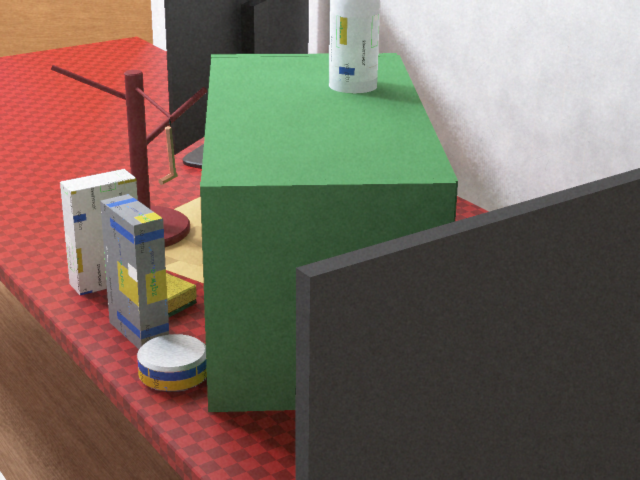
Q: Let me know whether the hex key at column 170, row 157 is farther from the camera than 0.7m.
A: Yes
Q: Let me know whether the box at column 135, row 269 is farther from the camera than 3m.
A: No
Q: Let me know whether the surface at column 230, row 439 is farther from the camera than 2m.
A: No
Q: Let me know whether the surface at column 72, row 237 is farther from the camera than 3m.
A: No
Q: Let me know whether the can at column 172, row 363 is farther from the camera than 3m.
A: No
